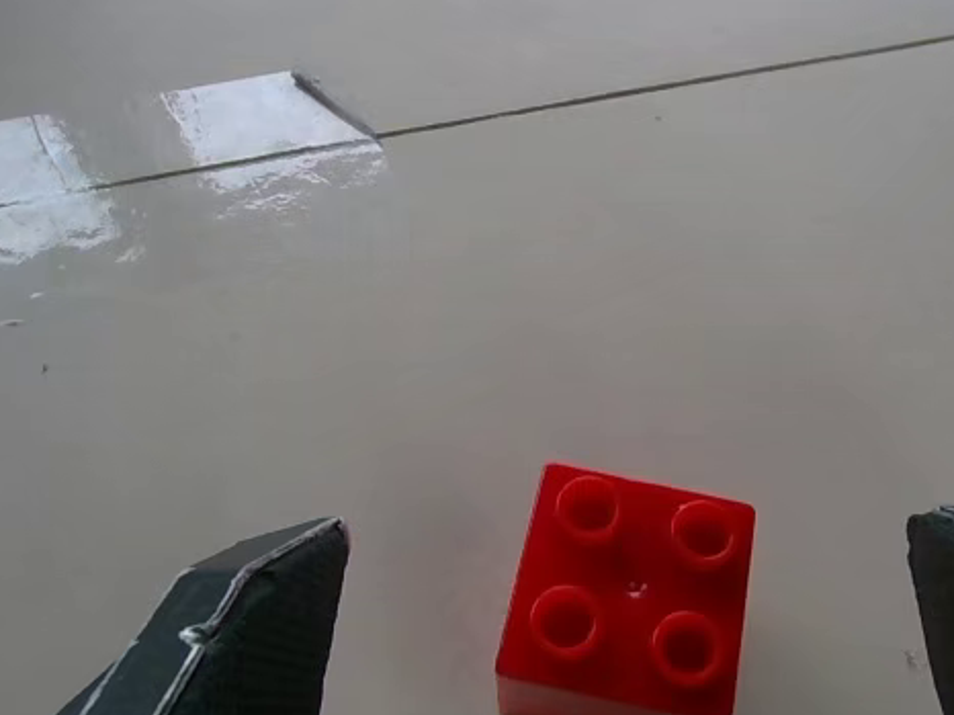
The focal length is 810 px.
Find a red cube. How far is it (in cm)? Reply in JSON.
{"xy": [629, 605], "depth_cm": 10.8}
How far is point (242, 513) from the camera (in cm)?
14.4
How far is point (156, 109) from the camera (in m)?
0.192
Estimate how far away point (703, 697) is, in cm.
10.4
